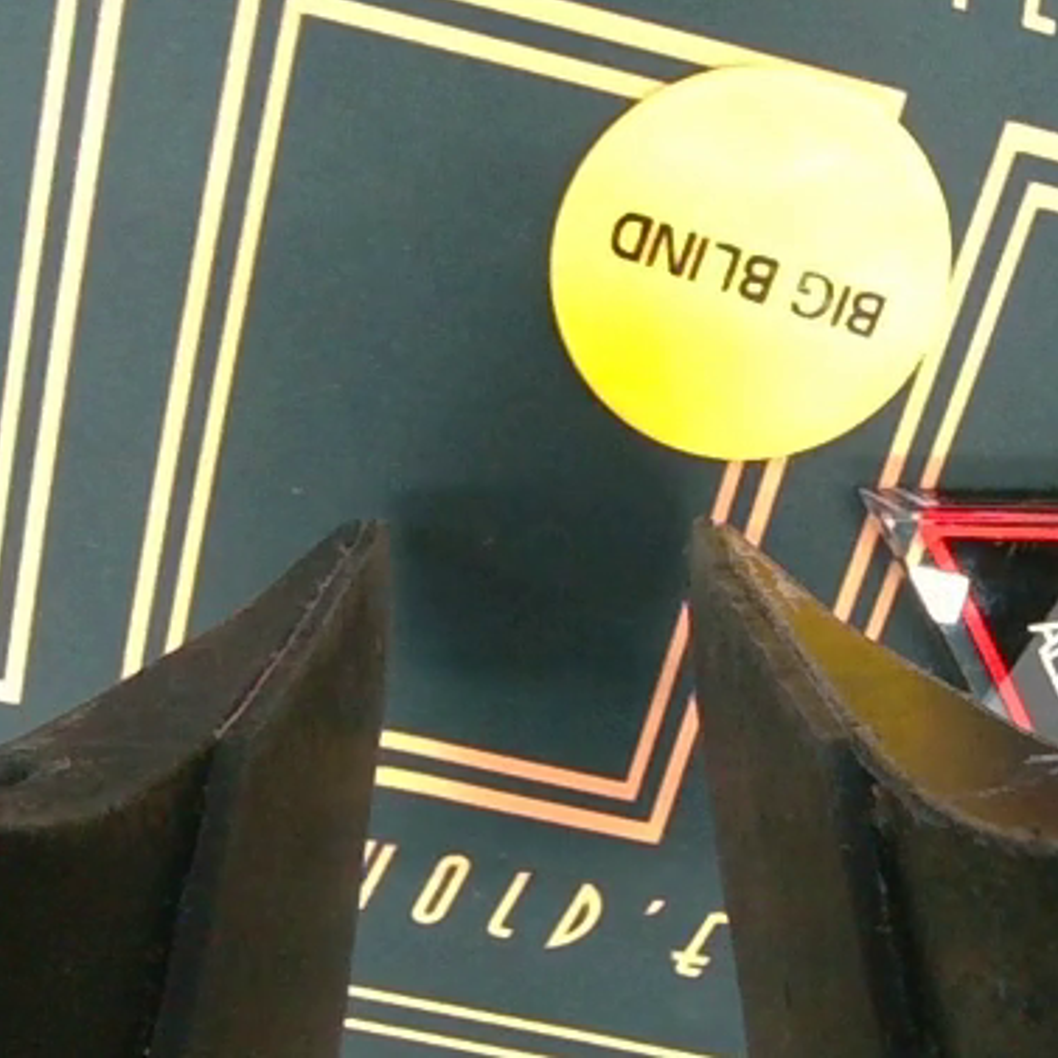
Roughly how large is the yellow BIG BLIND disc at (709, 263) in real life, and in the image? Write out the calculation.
Physical size ≈ 4.8 cm
Endpoints: (551, 263), (949, 263)
Size in pixels = 949 − 551 = 398 px
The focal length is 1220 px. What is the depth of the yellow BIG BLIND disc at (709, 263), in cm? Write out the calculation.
Depth = focal length × physical size ÷ size in pixels = 1220 × 4.8 ÷ 398 = 14.7 cm
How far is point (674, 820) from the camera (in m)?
0.173
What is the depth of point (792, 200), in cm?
14.5
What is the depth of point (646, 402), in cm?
15.3
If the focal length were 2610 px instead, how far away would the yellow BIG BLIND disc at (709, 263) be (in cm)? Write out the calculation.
Depth = focal length × physical size ÷ size in pixels = 2610 × 4.8 ÷ 398 = 31.5 cm
